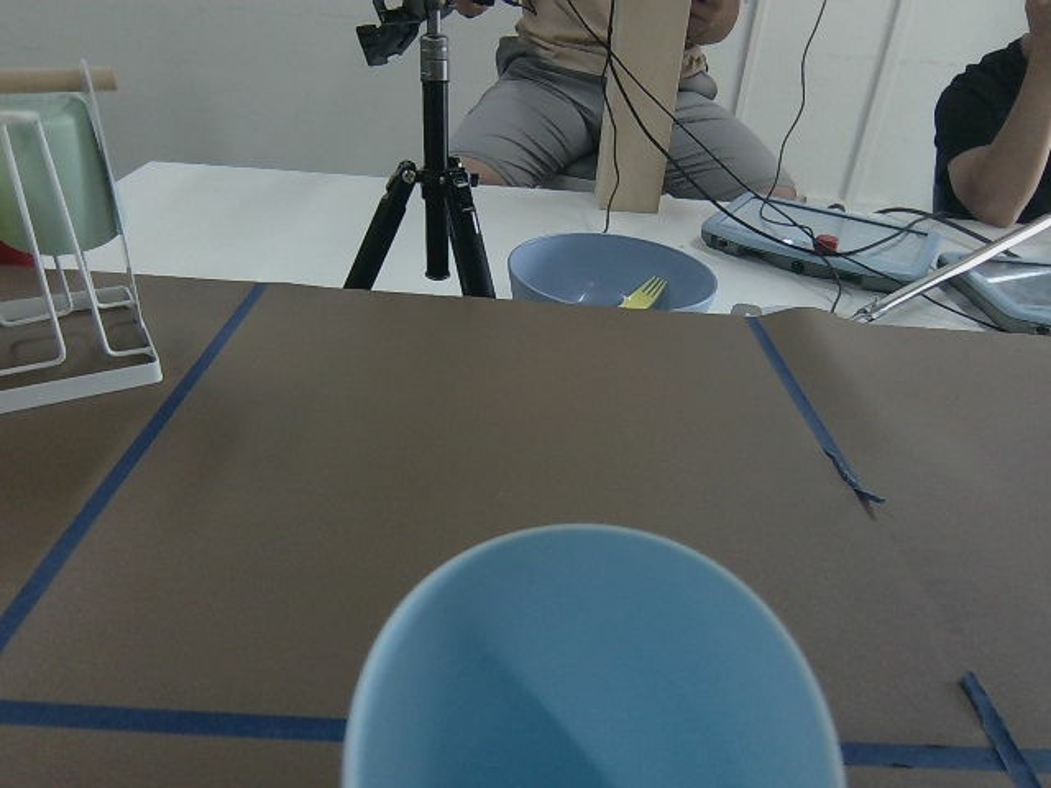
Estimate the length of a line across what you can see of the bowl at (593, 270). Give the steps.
Actual span ≈ 19.5 cm
Edge pixels: (508, 263), (714, 277)
Span in the image = √((714 - 508)² + (277 - 263)²) = 206 px
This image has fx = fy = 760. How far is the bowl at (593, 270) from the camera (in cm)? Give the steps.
Depth = focal length · actual span / span in the image = 760 · 19.5 / 206 = 71.9 cm
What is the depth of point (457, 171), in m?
0.62
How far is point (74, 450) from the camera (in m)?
0.41
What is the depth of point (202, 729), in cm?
28.1
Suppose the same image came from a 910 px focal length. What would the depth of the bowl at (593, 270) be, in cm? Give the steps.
Depth = focal length · actual span / span in the image = 910 · 19.5 / 206 = 86.1 cm
